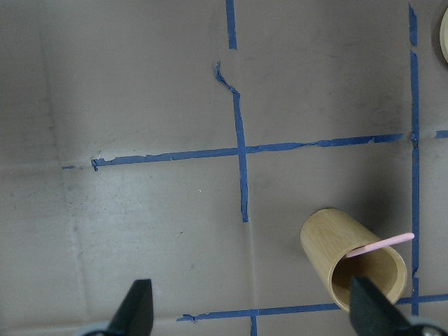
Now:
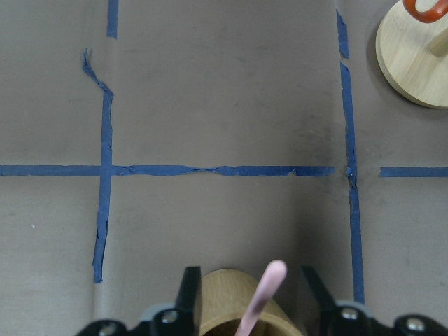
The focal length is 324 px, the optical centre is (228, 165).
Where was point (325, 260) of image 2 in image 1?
[394, 198]
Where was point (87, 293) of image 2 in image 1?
[239, 228]
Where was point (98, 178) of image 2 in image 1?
[237, 156]
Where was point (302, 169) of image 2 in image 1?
[378, 137]
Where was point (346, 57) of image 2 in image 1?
[415, 44]
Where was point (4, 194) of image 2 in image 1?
[177, 172]
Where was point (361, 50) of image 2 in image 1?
[427, 37]
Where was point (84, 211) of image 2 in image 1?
[231, 179]
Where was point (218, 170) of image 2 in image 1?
[318, 143]
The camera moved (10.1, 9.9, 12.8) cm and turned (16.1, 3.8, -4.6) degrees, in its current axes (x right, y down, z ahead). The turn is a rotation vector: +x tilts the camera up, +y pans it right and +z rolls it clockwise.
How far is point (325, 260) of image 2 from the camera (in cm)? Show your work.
Match in image 1: (394, 198)
Lens distortion: small
Corrected for the turn = (394, 198) rotated by (-16.1, -3.8, 4.6) degrees = (372, 306)
Shift in x = 372 - 325 = 47 px
Pixels from centre = 372 - 228 = 144 px
Depth = (focal length * move right - pixels from centre * move ahead) / shift = (324 * 10.1 - 144 * 12.8) / 47 = (3272.4 - 1843.2) / 47 = 1429.2 / 47 = 30.4 cm
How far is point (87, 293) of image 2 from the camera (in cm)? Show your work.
Match in image 1: (239, 228)
Lens distortion: small
Corrected for the turn = (239, 228) rotated by (-16.1, -3.8, 4.6) degrees = (208, 331)
Shift in x = 208 - 87 = 121 px
Pixels from centre = 208 - 228 = -20 px
Depth = (focal length * move right - pixels from centre * move ahead) / shift = (324 * 10.1 - (-20) * 12.8) / 121 = (3272.4 - (-256)) / 121 = 3528.4 / 121 = 29.2 cm
